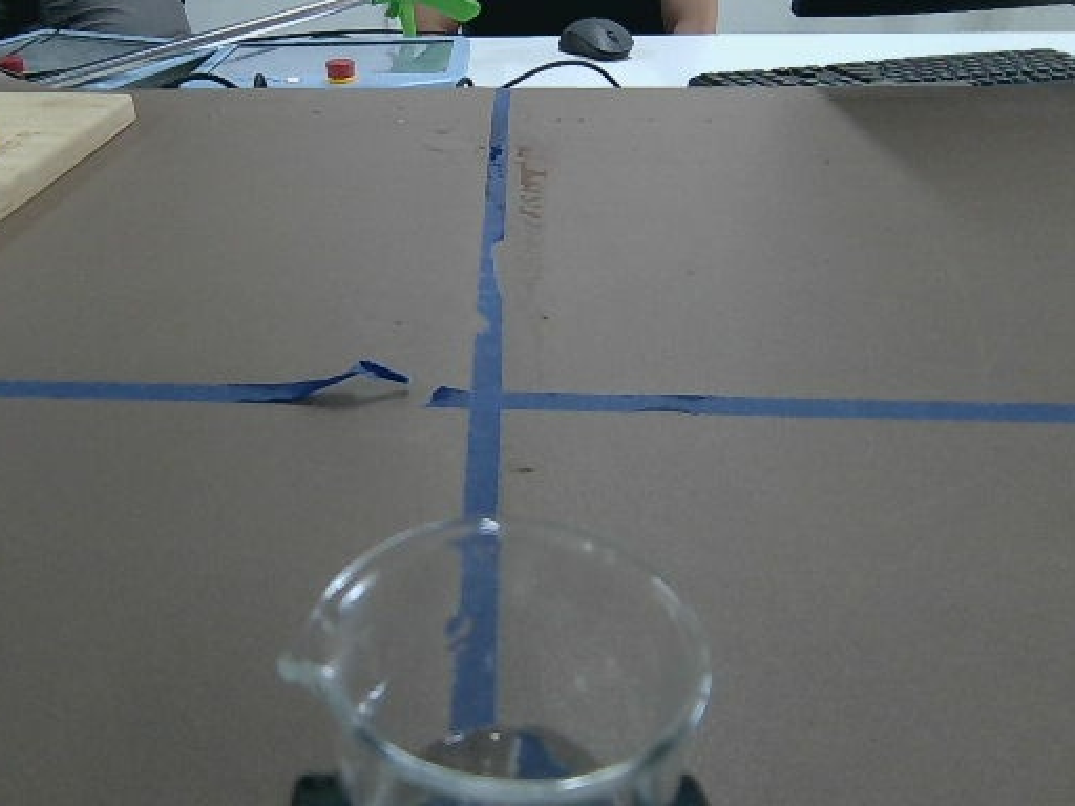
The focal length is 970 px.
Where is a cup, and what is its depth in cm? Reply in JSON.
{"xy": [498, 655], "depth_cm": 21.6}
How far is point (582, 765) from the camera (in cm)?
19.3
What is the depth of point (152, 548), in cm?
25.4
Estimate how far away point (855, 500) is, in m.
0.27
